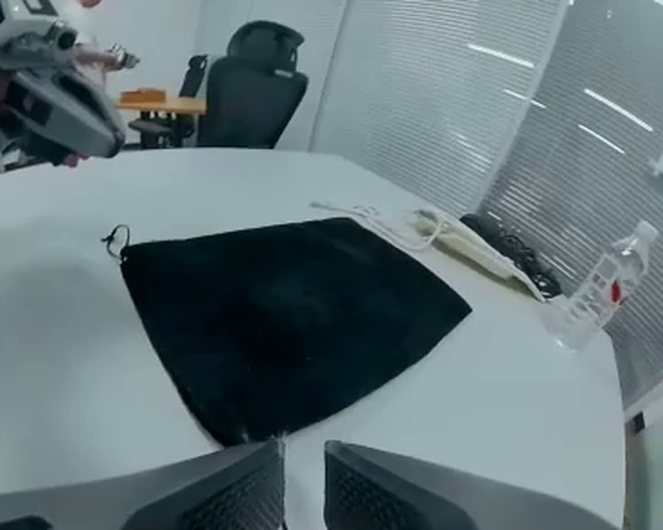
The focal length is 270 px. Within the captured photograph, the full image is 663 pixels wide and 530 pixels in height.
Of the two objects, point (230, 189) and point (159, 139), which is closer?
point (230, 189)

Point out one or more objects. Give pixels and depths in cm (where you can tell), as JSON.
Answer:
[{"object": "office chair", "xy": [259, 76], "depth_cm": 85.5}, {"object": "water bottle", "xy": [604, 290]}, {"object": "person", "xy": [88, 18]}]

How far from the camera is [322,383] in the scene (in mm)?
180

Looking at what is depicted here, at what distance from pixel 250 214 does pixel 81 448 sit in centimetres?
34.4

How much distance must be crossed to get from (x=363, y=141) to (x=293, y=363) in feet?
4.904

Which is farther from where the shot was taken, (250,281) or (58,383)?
(250,281)

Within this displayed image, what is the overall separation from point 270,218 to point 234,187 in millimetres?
127

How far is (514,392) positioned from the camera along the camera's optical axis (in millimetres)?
241

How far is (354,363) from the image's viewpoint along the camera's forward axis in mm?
205

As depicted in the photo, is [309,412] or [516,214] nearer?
[309,412]

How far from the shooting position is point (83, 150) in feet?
0.525

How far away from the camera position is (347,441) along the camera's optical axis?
0.155m

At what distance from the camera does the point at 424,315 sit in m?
0.291

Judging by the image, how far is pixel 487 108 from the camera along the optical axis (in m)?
1.010

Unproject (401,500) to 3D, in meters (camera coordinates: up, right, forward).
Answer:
(-0.059, 0.020, 0.053)

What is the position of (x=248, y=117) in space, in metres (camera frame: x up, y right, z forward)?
(0.564, -0.298, 0.961)

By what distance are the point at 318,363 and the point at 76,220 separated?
1.160ft

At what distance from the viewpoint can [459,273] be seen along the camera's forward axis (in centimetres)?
43.6
